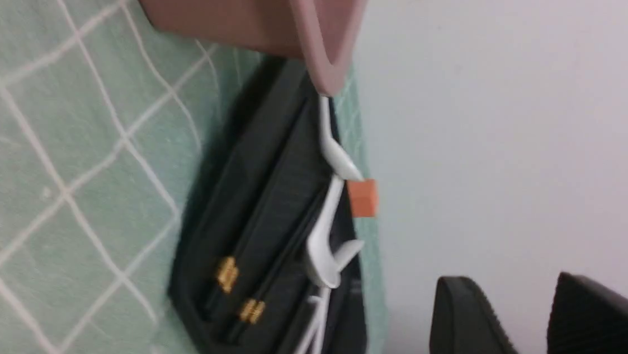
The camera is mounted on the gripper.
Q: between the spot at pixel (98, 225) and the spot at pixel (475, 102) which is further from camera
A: The spot at pixel (475, 102) sits farther back.
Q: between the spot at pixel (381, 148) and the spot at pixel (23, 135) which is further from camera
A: The spot at pixel (381, 148) sits farther back.
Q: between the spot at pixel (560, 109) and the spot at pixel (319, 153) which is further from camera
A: The spot at pixel (560, 109) sits farther back.
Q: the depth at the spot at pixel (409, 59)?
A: About 63.9 centimetres.
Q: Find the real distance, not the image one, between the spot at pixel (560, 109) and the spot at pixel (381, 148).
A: Around 23.4 centimetres.
